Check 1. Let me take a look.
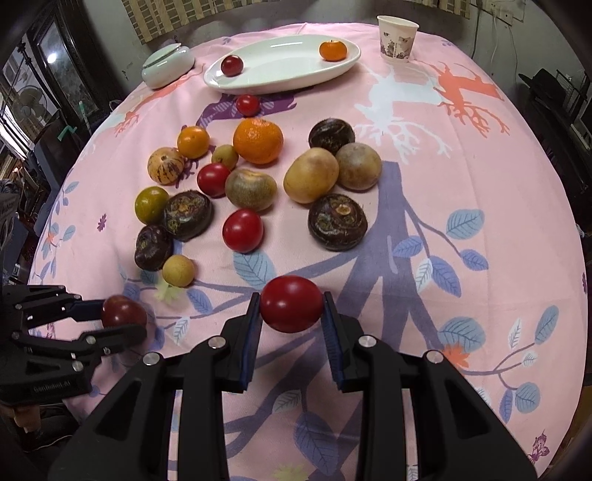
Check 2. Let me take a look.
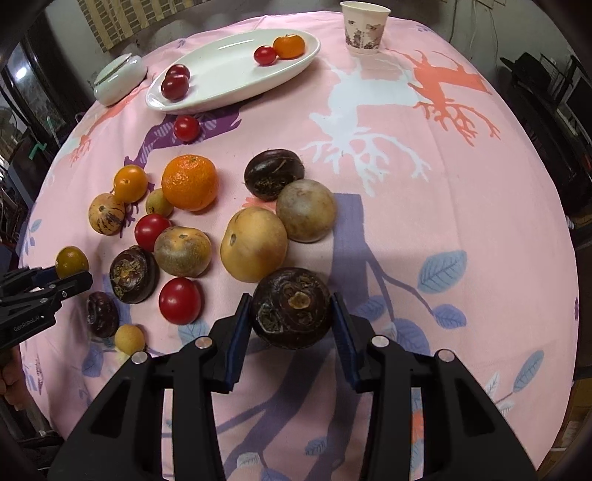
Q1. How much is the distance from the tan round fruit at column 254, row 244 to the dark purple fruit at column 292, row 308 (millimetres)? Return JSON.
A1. {"value_mm": 40}

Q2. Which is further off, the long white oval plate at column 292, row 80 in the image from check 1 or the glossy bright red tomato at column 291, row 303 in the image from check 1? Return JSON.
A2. {"value": "long white oval plate"}

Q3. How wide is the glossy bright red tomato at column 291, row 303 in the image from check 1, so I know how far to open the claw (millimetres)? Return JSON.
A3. {"value_mm": 31}

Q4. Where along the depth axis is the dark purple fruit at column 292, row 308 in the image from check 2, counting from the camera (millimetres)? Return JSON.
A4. {"value_mm": 105}

